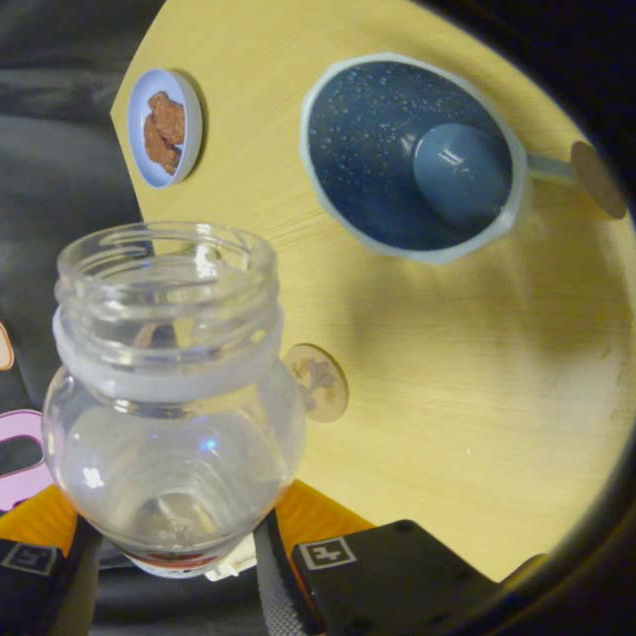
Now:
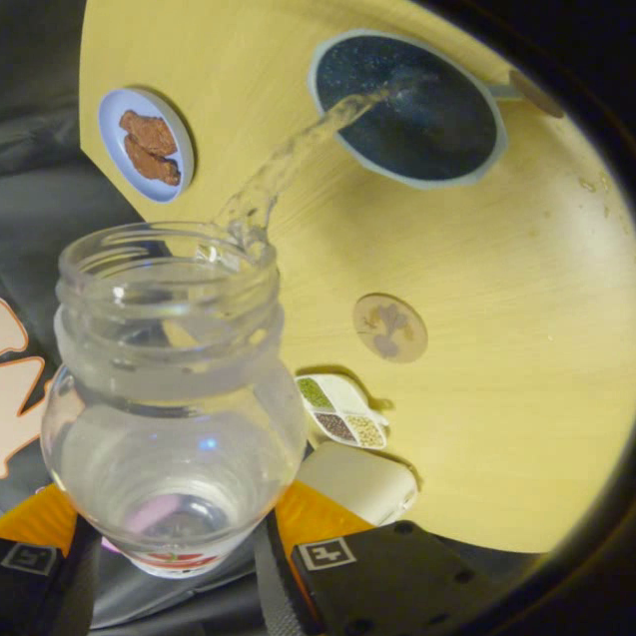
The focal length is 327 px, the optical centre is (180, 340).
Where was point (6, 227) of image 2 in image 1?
[9, 163]
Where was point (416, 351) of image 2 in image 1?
[332, 415]
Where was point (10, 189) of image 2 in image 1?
[31, 129]
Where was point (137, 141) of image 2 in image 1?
[156, 122]
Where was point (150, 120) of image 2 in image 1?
[175, 106]
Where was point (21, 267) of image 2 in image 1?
[7, 204]
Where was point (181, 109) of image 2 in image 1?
[207, 103]
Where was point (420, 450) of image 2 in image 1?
hidden
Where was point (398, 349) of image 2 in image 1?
[316, 406]
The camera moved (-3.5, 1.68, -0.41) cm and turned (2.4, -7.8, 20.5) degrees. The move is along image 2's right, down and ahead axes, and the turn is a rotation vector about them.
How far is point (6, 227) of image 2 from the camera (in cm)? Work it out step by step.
Match in image 1: (9, 163)
Lens distortion: too large to triangulate
Estimated depth ≈ 62.1 cm
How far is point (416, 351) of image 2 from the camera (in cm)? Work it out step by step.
Match in image 1: (332, 415)
Lens distortion: too large to triangulate
Estimated depth ≈ 25.8 cm
